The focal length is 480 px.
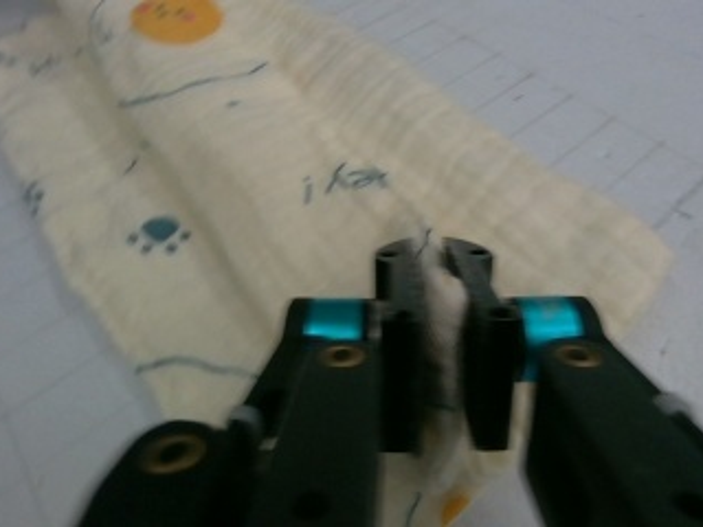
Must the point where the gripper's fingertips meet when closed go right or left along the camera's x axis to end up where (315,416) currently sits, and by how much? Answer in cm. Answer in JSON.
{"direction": "left", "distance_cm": 2.0}

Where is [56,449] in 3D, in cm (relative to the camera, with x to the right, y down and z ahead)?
(-7.4, 4.7, 12.4)

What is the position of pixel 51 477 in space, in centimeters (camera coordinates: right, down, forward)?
(-7.3, 5.2, 12.0)

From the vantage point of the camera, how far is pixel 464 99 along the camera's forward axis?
0.616ft

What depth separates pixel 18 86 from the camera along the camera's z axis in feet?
0.72

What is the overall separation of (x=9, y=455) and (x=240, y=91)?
13.0 cm

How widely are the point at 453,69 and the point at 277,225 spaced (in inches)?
4.61

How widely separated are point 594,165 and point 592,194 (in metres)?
0.03

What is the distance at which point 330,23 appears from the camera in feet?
0.67

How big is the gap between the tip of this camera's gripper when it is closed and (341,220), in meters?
0.03

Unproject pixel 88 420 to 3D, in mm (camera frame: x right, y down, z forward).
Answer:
(-68, 41, 127)

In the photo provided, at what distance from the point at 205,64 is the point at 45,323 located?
10.6 centimetres

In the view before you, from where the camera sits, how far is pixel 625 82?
18.5 cm

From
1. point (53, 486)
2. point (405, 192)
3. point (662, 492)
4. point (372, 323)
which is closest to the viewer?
point (662, 492)

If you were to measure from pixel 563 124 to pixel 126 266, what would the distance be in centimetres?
16.1

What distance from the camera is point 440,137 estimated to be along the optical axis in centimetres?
16.4

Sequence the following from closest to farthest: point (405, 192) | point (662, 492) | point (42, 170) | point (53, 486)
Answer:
point (662, 492) < point (53, 486) < point (405, 192) < point (42, 170)

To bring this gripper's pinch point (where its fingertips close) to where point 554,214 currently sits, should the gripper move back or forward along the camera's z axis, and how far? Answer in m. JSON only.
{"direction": "forward", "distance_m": 0.026}

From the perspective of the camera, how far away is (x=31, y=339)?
0.14 meters

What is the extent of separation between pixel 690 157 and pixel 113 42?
22.5cm

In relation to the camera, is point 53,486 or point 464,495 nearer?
point 464,495

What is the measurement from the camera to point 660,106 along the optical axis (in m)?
0.18

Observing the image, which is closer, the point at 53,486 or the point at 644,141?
the point at 53,486

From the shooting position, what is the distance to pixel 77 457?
122mm

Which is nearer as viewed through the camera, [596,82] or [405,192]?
[405,192]

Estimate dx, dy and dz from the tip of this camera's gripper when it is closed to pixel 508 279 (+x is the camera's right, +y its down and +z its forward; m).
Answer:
(0.026, -0.002, 0.011)

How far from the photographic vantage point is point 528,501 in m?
0.09
